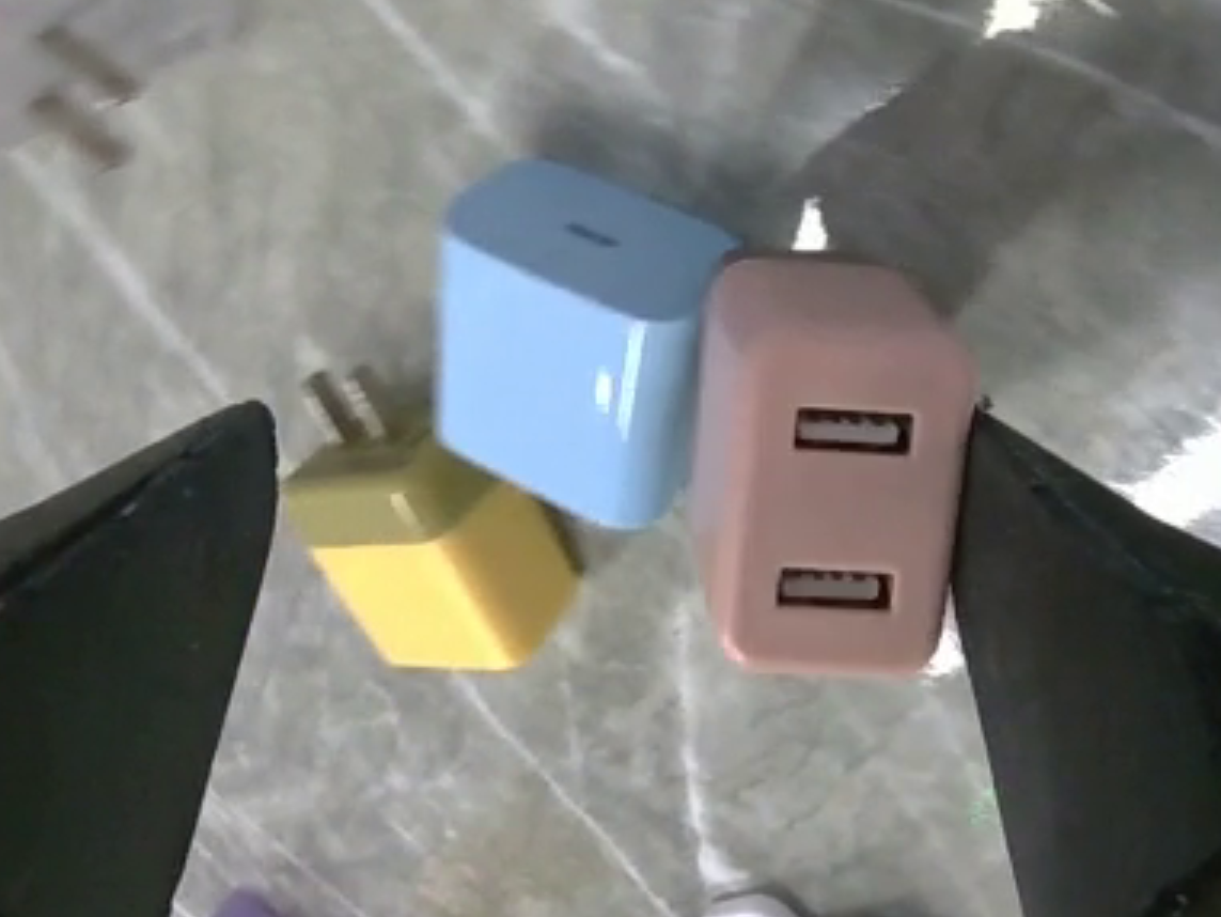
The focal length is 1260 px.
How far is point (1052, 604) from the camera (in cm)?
10.7
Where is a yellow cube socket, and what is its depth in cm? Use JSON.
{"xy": [447, 562], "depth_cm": 22.0}
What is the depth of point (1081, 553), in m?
0.100
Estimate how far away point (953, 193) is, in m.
0.168
